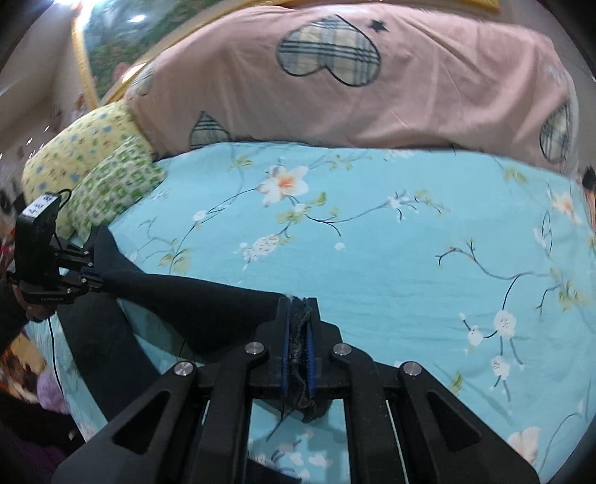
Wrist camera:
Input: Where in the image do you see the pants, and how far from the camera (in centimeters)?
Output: (209, 309), 16.9 centimetres
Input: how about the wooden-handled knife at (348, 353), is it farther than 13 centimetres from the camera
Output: I'd need a view that shows the wooden-handled knife, and this one doesn't.
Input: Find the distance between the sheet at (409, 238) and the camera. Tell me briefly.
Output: Seen from the camera, the sheet at (409, 238) lies at a depth of 25.7 centimetres.
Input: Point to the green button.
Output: I can't find the green button in this picture.
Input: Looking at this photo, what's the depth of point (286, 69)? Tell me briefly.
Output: Point (286, 69) is at a depth of 39.2 centimetres.
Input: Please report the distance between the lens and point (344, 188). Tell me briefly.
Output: Looking through the camera, point (344, 188) is about 36.9 centimetres away.
